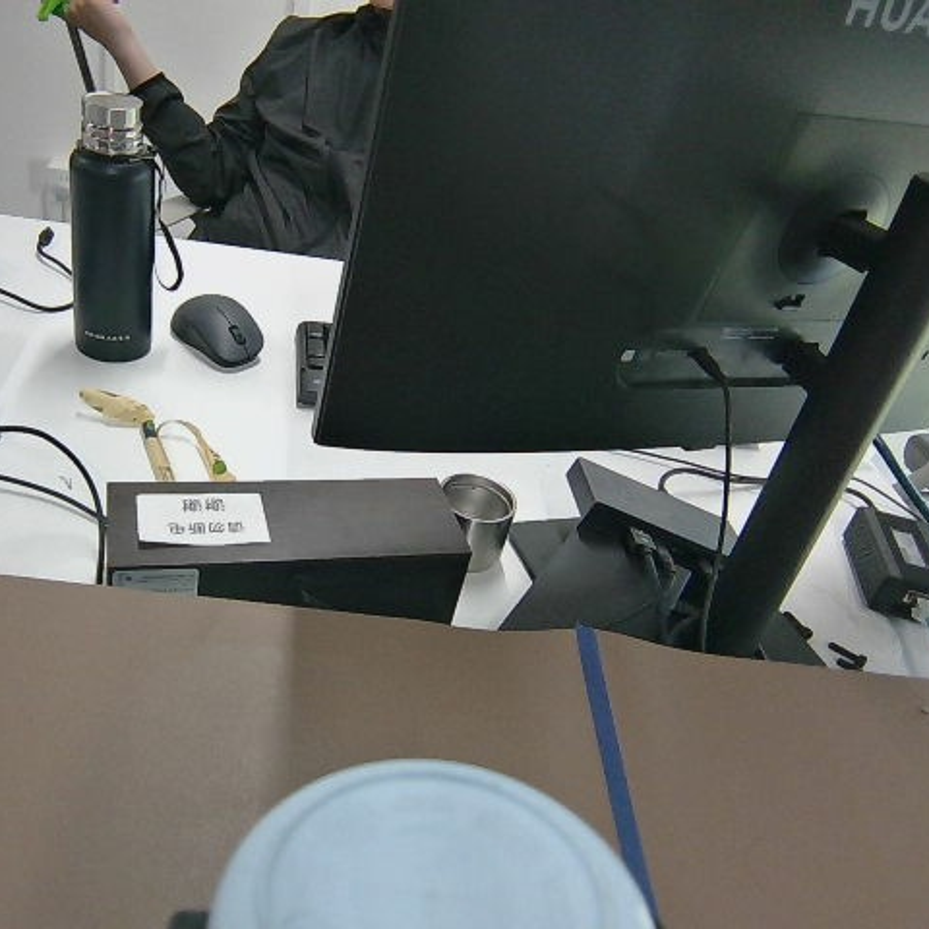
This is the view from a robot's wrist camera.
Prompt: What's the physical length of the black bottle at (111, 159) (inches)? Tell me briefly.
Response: The length of the black bottle at (111, 159) is about 9.0 in.

